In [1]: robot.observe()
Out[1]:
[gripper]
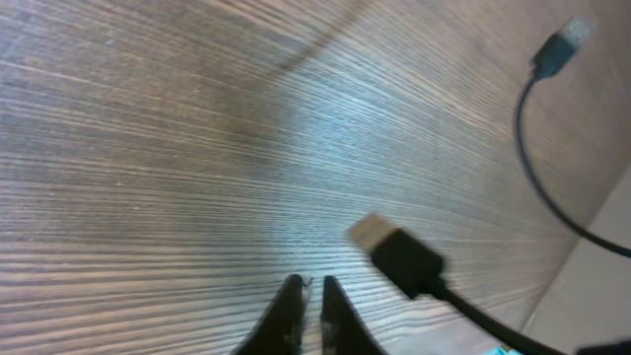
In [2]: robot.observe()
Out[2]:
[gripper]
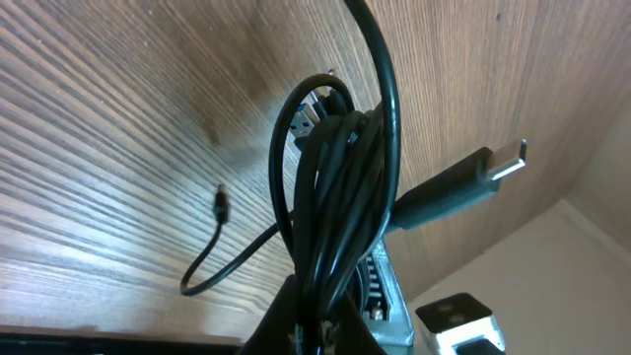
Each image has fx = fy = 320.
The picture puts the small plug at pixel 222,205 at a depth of 260 millimetres.
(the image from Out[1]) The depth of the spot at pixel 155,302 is 187 millimetres.
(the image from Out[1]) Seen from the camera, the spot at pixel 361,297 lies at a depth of 307 millimetres.
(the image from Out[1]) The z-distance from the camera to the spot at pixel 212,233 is 188 millimetres.
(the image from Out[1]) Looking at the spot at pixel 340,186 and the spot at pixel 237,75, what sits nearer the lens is the spot at pixel 237,75.
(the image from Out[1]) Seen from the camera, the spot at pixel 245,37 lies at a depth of 153 millimetres.
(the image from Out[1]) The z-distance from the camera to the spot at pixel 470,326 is 534 millimetres.
